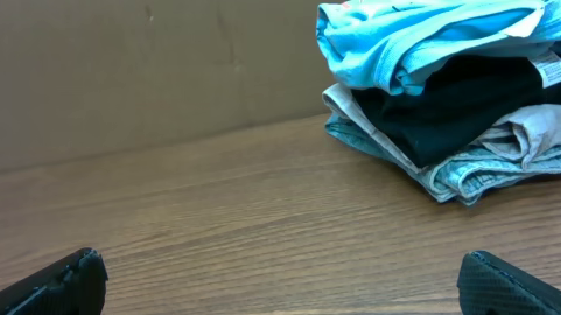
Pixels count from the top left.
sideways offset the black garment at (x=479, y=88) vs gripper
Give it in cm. Best guess: 17.0 centimetres right.
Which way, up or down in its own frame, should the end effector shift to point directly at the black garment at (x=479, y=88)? Shift down.
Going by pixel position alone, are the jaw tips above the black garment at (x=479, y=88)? No.
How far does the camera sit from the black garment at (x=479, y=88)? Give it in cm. 32.6 centimetres from the camera.
